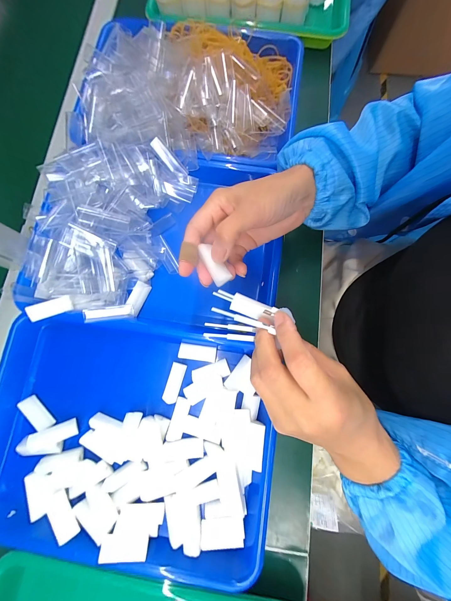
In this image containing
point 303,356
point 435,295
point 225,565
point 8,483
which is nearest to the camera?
point 303,356

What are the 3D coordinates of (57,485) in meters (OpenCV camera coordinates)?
(-0.186, 0.206, 0.255)

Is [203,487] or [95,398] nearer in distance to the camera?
[203,487]

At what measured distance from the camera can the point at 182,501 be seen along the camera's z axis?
25.4cm

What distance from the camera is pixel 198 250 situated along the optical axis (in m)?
0.227

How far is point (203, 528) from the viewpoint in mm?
248

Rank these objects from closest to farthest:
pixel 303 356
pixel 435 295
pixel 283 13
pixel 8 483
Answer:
pixel 303 356, pixel 435 295, pixel 8 483, pixel 283 13

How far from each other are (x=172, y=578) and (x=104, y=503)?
100 mm

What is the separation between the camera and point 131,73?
0.284 meters

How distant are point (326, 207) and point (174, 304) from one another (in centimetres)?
21.5

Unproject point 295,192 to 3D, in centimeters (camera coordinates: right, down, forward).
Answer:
(6.5, -10.1, 21.4)

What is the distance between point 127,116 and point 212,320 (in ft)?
0.929

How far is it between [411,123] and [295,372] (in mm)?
275

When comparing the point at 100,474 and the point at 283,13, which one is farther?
the point at 283,13

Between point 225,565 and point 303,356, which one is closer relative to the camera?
point 303,356

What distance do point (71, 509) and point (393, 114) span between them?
53.2cm

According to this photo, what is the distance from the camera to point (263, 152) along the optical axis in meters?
0.334

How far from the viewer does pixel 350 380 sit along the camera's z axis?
195 millimetres

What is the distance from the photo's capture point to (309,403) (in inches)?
6.60

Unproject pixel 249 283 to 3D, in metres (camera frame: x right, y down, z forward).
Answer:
(0.033, -0.023, 0.309)

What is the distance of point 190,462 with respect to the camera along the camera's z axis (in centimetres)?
26.3

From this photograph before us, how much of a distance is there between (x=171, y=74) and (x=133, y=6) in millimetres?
565

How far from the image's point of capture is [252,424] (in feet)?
0.848
